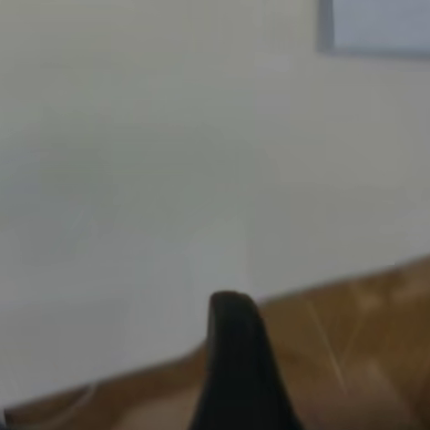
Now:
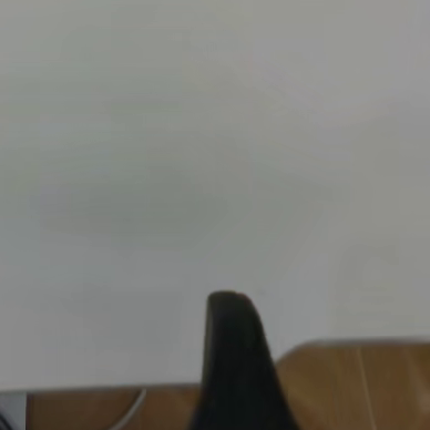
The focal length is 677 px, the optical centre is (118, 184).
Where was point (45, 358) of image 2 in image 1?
[4, 377]
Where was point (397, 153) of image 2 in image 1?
[285, 116]
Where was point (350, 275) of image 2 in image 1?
[263, 238]
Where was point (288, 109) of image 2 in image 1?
[181, 94]
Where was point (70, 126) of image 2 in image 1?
out of view
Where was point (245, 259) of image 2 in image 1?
[168, 244]
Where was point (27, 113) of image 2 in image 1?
out of view
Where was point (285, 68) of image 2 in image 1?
[171, 55]
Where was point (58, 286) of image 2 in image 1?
[1, 308]
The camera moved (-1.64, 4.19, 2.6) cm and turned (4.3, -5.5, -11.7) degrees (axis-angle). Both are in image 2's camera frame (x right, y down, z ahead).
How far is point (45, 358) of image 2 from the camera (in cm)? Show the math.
Same point in image 1: (4, 377)
Lens distortion: small
Corrected for the turn = (4, 377) rotated by (-4.3, 5.5, 11.7) degrees = (26, 409)
Parallax in y = 409 − 358 = 51 px
Pixels from centre = 409 − 184 = 225 px
Depth = (focal length × move down − pixels from centre × move ahead) ÷ parallax = (677 × 4.19 − 225 × 2.6) ÷ 51 = (2836.63 − 585) ÷ 51 = 2251.63 ÷ 51 = 44.1 cm
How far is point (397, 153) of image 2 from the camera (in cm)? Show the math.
Same point in image 1: (285, 116)
Lens distortion: small
Corrected for the turn = (285, 116) rotated by (-4.3, 5.5, 11.7) degrees = (360, 208)
Parallax in y = 208 − 153 = 55 px
Pixels from centre = 208 − 184 = 24 px
Depth = (focal length × move down − pixels from centre × move ahead) ÷ parallax = (677 × 4.19 − 24 × 2.6) ÷ 55 = (2836.63 − 62.4) ÷ 55 = 2774.23 ÷ 55 = 50.4 cm
